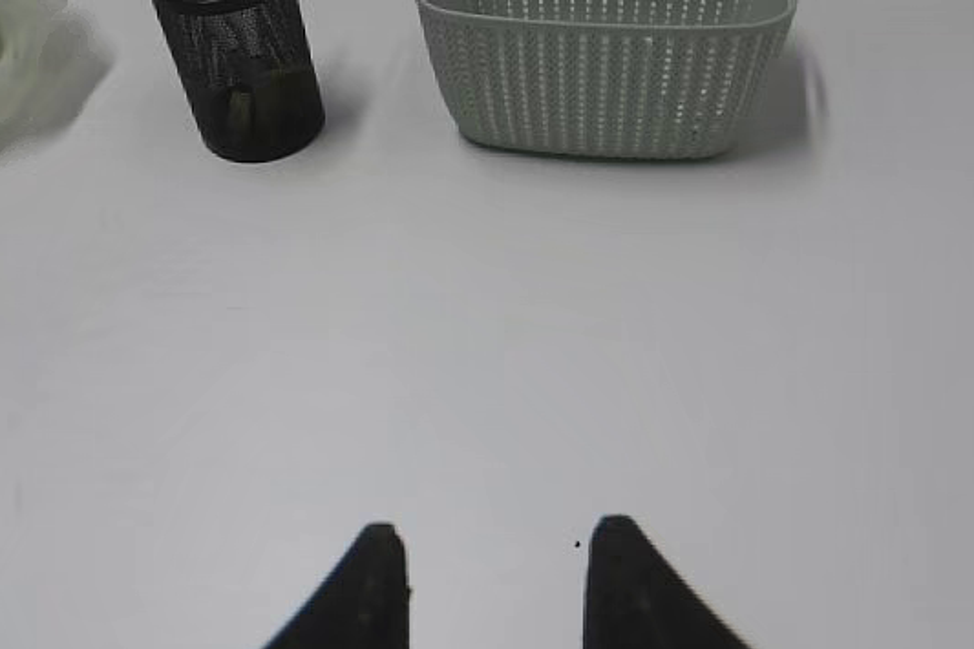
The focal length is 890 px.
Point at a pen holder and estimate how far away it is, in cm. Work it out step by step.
Position in the image: (238, 50)
Opposite edges: (183, 87), (309, 58)
Apparent span = √((309 - 183)² + (87 - 58)²) = 129 px
Physical span ≈ 7.2 cm
Depth = focal length · physical span / apparent span = 890 · 7.2 / 129 = 49.7 cm
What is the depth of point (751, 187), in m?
0.498
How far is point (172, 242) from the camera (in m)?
0.489
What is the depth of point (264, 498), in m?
0.388
